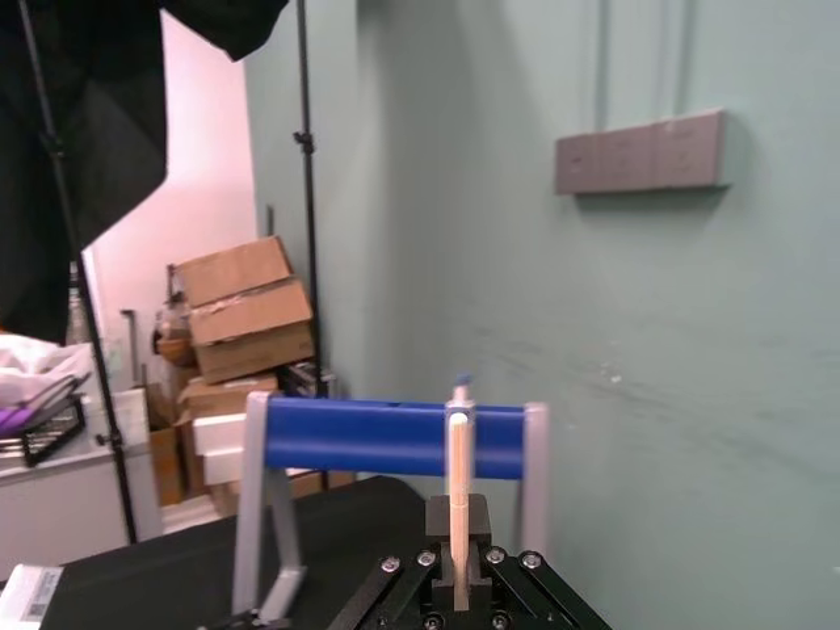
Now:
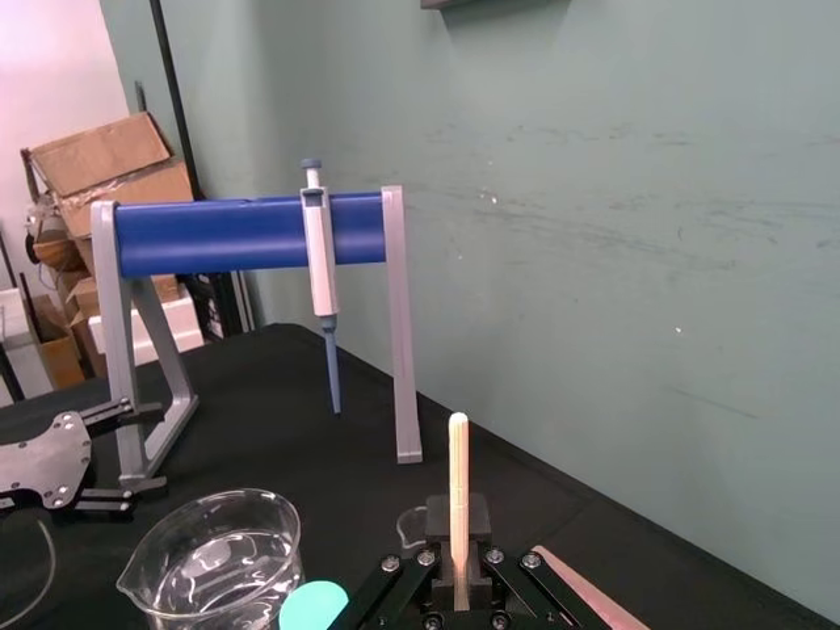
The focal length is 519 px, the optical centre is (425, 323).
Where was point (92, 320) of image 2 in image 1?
[197, 422]
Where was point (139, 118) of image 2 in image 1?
[268, 241]
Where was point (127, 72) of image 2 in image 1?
[262, 195]
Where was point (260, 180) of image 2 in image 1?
[370, 308]
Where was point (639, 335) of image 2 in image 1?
[787, 559]
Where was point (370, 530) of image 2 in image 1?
out of view
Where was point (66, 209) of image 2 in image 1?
[194, 317]
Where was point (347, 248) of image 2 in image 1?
[485, 462]
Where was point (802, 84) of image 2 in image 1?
out of view
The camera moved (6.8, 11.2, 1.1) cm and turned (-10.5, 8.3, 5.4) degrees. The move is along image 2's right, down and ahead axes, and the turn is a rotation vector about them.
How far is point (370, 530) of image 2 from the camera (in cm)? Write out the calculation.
Same point in image 1: out of view, so can't triangulate
Estimated depth ≈ 45.8 cm
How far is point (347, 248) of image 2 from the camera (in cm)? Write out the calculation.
Same point in image 1: (485, 462)
Lens distortion: small
With the camera's turn undone = (485, 462) rotated by (10.5, -8.3, -5.4) degrees = (417, 361)
Parallax in y = 361 − 248 = 113 px
Pixels from centre = 361 − 323 = 38 px
Depth = (focal length × move down − pixels from centre × move ahead) ÷ parallax = (519 × 11.2 − 38 × 1.1) ÷ 113 = (5812.8 − 41.8) ÷ 113 = 5771 ÷ 113 = 51.1 cm
